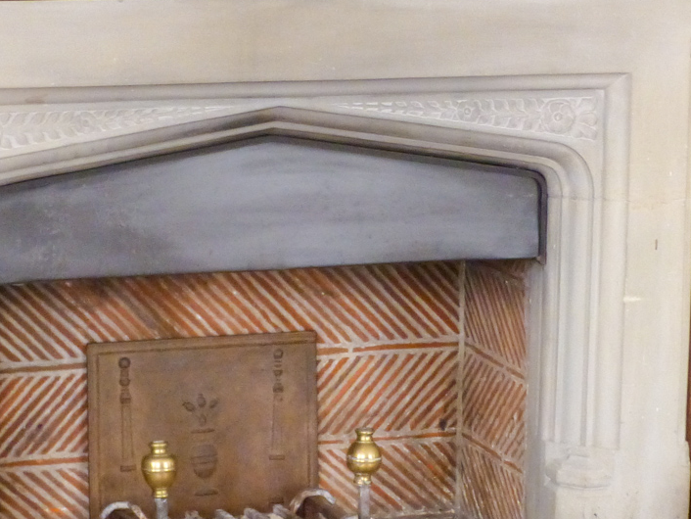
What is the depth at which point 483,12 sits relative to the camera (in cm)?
372

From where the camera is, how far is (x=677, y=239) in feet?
13.1

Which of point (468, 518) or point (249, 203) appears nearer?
point (249, 203)

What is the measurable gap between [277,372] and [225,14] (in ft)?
3.82

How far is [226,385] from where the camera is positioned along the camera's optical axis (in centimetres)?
428

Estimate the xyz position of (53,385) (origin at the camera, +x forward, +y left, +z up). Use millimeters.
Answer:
(4166, 771, -333)

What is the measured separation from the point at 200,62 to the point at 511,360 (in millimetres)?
1252

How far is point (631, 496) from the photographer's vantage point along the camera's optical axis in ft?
13.3

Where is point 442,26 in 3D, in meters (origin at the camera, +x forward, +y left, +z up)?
(3.70, -0.23, 0.54)

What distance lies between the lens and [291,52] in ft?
11.8

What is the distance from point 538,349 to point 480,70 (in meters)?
0.77

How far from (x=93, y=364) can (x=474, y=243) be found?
1044 millimetres

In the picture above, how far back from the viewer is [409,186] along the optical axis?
12.9 ft

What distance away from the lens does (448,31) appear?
3.71 metres

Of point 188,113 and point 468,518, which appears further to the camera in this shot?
point 468,518

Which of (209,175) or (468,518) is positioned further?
(468,518)

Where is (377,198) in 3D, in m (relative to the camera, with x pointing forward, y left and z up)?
(3.90, -0.08, 0.15)

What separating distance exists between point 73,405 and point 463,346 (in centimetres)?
111

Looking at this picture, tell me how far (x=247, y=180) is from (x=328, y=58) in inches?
14.7

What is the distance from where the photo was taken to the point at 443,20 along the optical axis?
3.70 m

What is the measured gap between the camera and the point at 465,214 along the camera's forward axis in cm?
398
